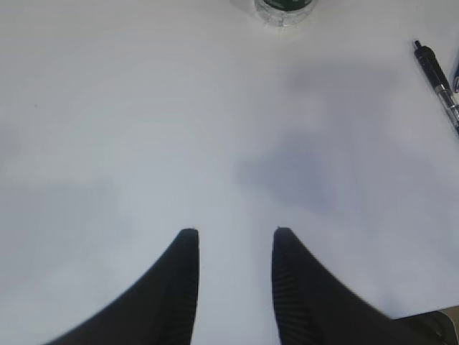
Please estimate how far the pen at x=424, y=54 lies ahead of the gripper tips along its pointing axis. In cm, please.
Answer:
26.5 centimetres
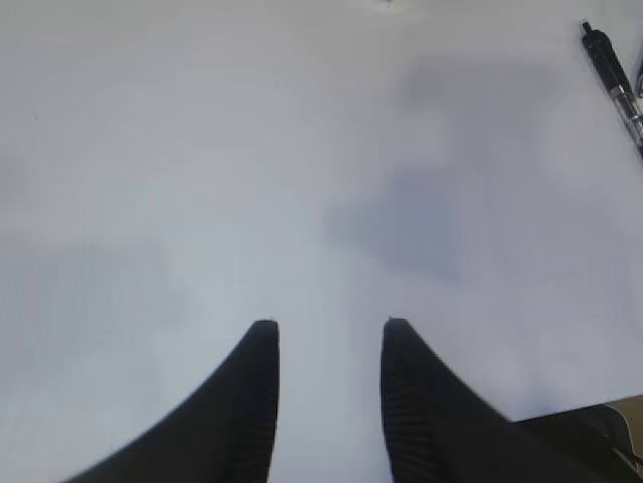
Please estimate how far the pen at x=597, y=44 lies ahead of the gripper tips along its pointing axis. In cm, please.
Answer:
26.3 centimetres
